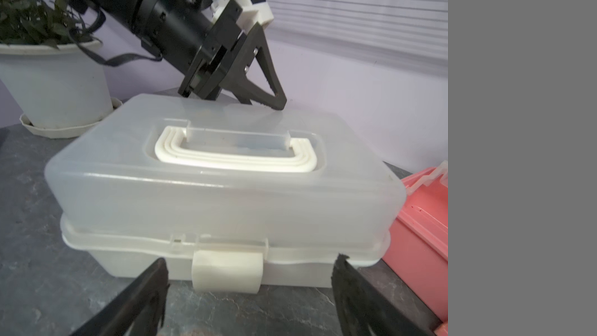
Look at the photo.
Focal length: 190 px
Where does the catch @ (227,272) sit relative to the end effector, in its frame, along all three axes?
Left by 1.6 centimetres / down by 4.3 centimetres / forward by 3.1 centimetres

